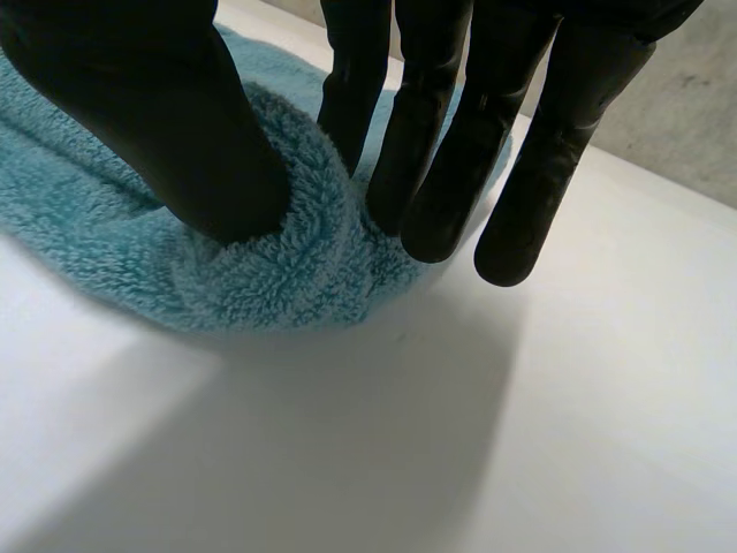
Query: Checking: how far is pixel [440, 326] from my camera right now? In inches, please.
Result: ~12.6 inches
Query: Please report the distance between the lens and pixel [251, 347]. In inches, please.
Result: ~10.8 inches
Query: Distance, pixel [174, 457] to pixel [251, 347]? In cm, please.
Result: ~7.3 centimeters
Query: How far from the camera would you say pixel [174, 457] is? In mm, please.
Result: ~226 millimeters
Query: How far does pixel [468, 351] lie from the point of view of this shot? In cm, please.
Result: ~31.0 centimeters
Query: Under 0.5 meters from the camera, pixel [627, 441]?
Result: yes
